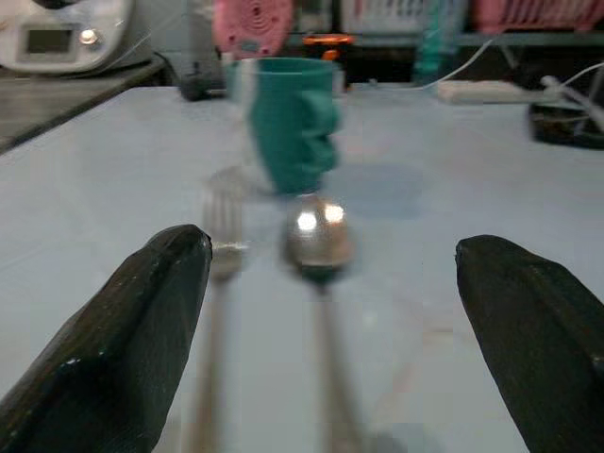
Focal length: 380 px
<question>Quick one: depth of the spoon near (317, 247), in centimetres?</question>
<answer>approx. 21.4 cm</answer>
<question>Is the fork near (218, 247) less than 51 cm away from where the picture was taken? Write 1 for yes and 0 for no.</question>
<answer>1</answer>
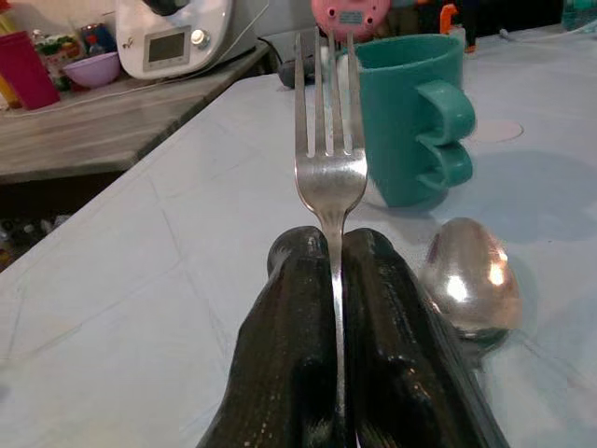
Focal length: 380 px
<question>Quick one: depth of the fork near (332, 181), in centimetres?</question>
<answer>approx. 11.7 cm</answer>
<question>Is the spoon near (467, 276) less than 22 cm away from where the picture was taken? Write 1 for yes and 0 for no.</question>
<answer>1</answer>
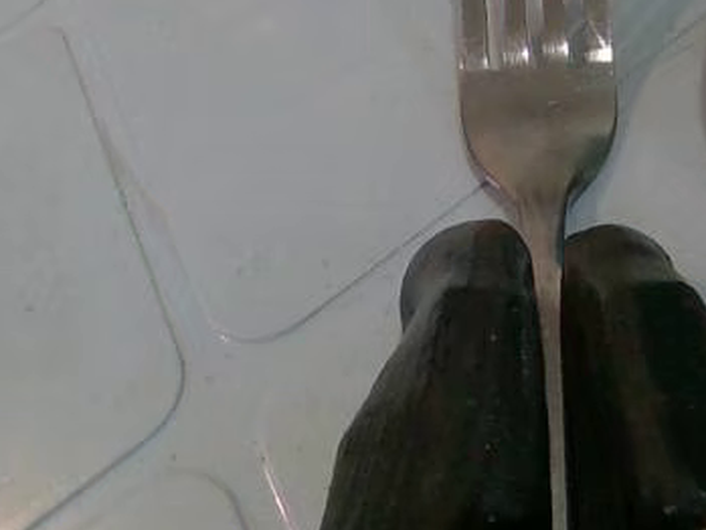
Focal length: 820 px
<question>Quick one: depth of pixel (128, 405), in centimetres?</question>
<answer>approx. 11.6 cm</answer>
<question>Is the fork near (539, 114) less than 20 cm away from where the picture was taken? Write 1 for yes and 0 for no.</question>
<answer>1</answer>
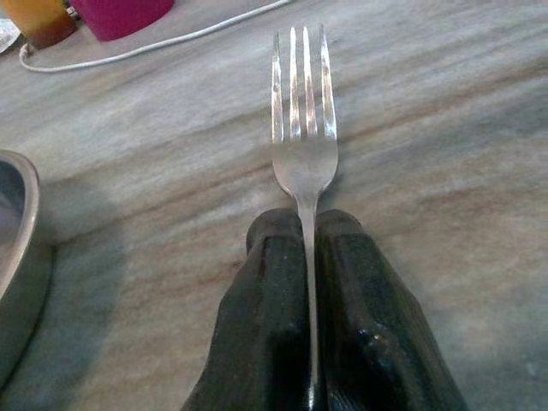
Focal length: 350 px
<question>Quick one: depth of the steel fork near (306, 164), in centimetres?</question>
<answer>approx. 13.0 cm</answer>
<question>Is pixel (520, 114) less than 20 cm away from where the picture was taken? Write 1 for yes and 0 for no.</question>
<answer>1</answer>
